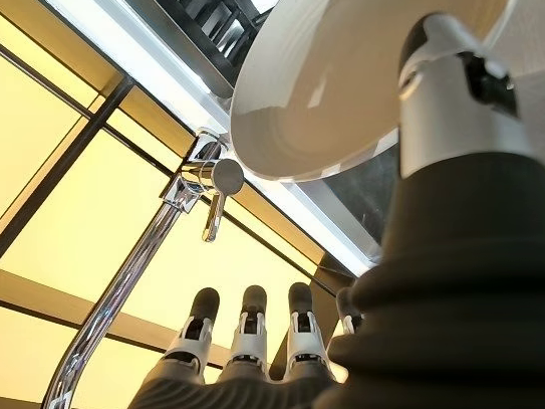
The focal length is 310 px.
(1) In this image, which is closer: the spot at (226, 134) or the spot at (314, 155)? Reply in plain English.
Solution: In the depth comparison of the spot at (226, 134) and the spot at (314, 155), the closer one is the spot at (314, 155).
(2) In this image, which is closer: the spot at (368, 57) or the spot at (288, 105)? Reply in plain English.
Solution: In the depth comparison of the spot at (368, 57) and the spot at (288, 105), the closer one is the spot at (368, 57).
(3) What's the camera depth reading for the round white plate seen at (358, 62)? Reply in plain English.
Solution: The camera is separated from the round white plate seen at (358, 62) by 8.7 in.
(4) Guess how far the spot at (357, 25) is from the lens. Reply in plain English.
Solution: The distance between the lens and the spot at (357, 25) is 8.9 in.
